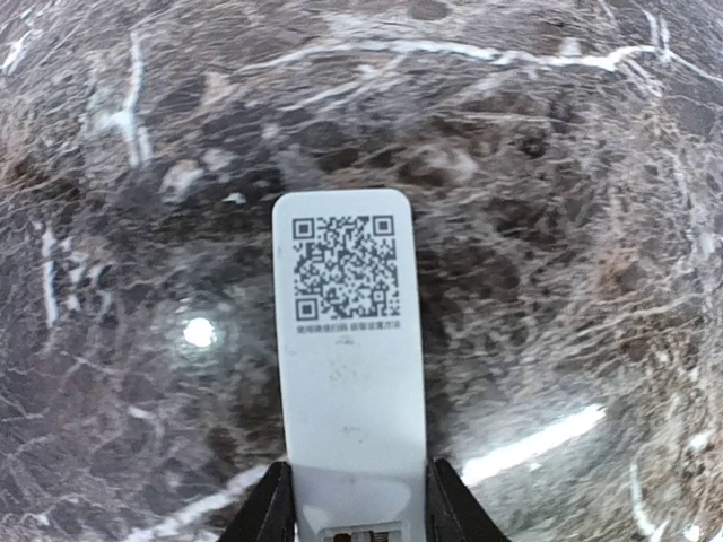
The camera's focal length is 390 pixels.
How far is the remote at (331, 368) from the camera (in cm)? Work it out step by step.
True size ≈ 3.5 cm
Opposite edges: (280, 372), (423, 363)
Apparent size = sqrt((423 - 280)^2 + (372 - 363)^2) = 143 px
Depth = focal length * true size / apparent size = 390 * 3.5 / 143 = 9.5 cm
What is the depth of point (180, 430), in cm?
11.4
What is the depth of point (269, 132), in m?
0.12
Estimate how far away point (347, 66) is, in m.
0.12
